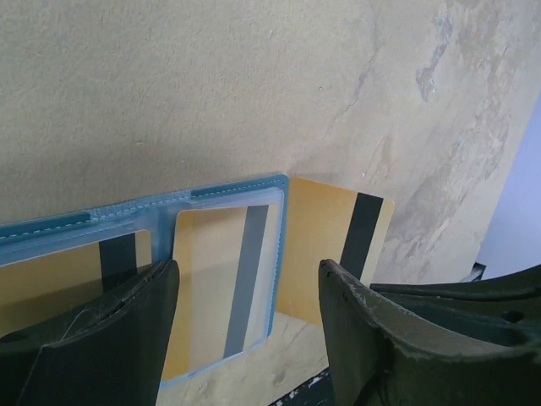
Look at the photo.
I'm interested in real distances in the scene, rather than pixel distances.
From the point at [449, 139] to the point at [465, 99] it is 38 mm.
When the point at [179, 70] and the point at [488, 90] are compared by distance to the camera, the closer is the point at [179, 70].
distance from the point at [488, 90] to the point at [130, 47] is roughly 360 mm
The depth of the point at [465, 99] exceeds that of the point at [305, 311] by 115 mm.
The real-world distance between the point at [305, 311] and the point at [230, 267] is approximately 63 mm.
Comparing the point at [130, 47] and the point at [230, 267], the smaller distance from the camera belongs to the point at [130, 47].
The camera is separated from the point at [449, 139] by 333 mm.
